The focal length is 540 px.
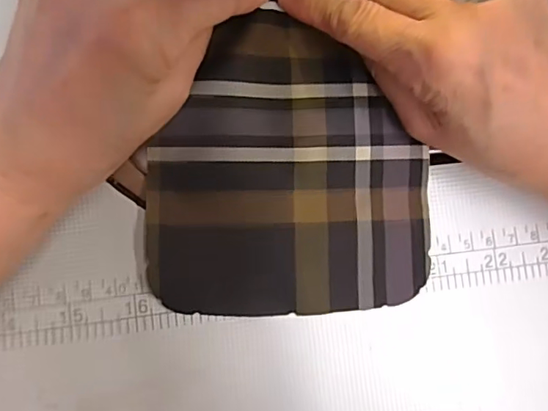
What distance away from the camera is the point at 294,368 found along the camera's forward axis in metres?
0.226

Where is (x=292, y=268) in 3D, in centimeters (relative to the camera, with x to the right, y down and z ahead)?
(0.8, 2.6, 22.7)

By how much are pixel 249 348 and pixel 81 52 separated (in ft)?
0.425

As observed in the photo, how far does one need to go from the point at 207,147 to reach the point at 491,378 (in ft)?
0.505

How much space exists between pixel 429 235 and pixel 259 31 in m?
0.113

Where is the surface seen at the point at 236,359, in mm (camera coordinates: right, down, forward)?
(-15, 62, 224)

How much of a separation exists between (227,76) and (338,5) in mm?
53

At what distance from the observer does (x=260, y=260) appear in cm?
22.8

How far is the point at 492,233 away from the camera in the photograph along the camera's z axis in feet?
0.770

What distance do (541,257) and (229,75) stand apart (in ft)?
0.511

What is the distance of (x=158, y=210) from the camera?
223mm

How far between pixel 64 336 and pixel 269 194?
3.89 inches

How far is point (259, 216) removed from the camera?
0.228 m

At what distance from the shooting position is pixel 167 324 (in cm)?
22.3

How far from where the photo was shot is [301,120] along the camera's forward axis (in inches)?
8.94

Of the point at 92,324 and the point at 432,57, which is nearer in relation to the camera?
the point at 432,57

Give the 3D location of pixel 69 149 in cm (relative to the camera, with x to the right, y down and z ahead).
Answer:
(-6.9, -1.9, 18.4)

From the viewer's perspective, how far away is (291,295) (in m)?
0.227

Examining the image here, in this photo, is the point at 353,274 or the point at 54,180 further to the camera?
the point at 353,274

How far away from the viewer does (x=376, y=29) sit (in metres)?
0.194

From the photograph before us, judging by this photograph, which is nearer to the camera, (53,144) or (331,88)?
(53,144)
